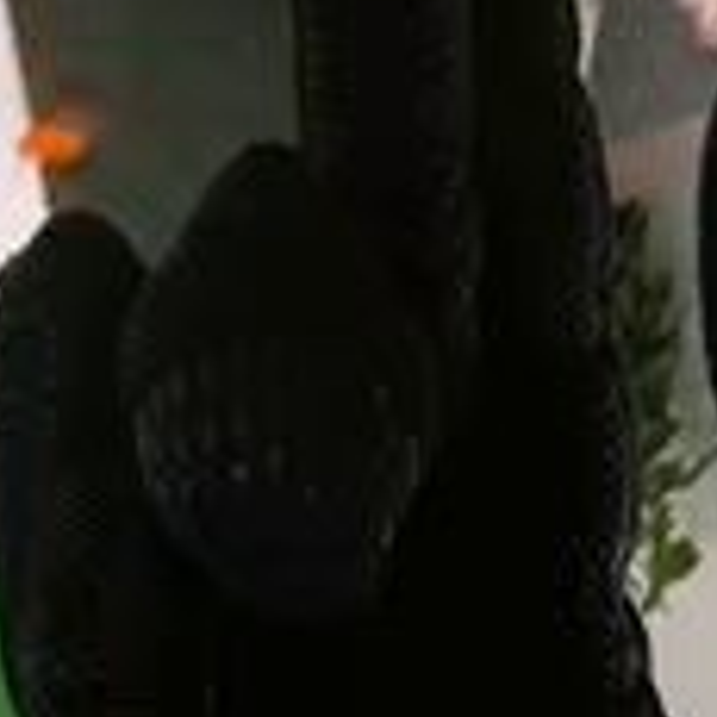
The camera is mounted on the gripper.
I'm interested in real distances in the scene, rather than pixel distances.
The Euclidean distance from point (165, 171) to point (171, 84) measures 42 mm.
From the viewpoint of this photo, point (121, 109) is 194 mm away.
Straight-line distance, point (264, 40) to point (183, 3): 31 mm.
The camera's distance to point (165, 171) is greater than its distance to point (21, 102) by 57 mm.
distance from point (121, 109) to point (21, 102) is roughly 27 mm
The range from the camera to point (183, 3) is 167 mm.
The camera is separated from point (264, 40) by 193 mm.
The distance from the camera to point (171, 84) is 193 mm.
